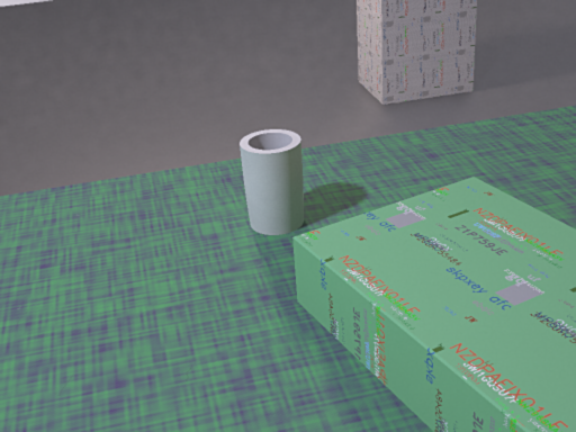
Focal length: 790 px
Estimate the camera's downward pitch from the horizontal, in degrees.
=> 28 degrees.
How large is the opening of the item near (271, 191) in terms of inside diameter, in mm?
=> 24 millimeters.
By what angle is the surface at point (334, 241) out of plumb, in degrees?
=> 90 degrees.
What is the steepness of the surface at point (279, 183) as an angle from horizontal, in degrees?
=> 89 degrees.
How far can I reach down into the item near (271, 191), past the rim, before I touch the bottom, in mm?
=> 41 millimeters.
